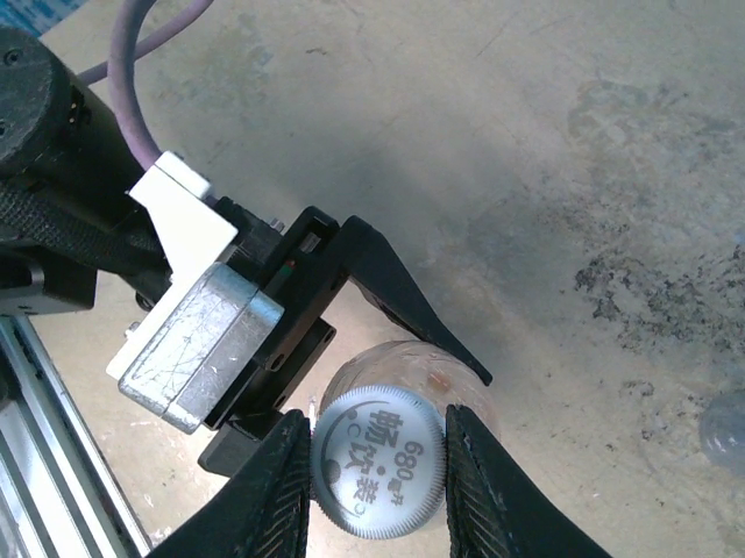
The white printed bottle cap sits 0.002 m from the gripper's fingertips.
